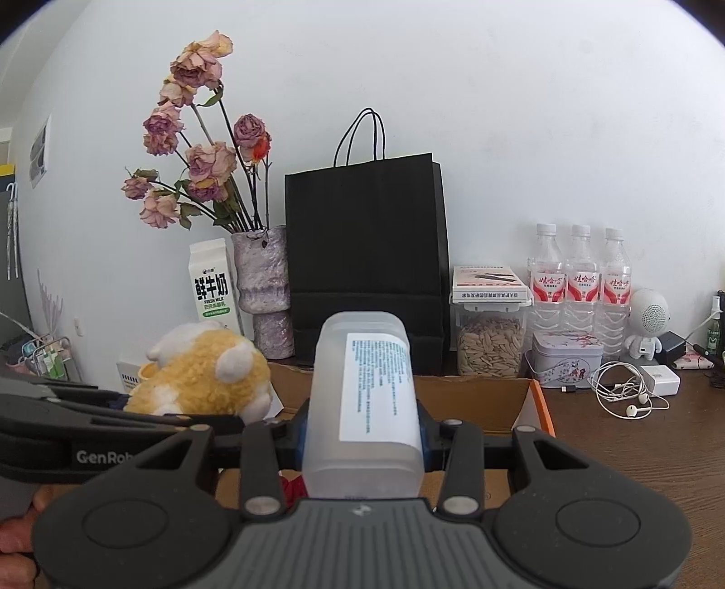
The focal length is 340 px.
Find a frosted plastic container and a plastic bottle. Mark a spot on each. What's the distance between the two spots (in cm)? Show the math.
Frosted plastic container: at (363, 430), depth ~ 9.6 cm
Plastic bottle: at (615, 289), depth ~ 41.8 cm
Gap across the image ~ 40.6 cm
Depth gap = 41.8 - 9.6 = 32.2 cm
Distance = sqrt(gap across the image**2 + depth gap**2) = sqrt(40.6**2 + 32.2**2) = 51.8 cm
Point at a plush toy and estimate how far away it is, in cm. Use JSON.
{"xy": [212, 371], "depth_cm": 16.5}
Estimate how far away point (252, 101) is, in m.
0.577
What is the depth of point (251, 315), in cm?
63.6
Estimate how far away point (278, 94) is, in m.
0.554
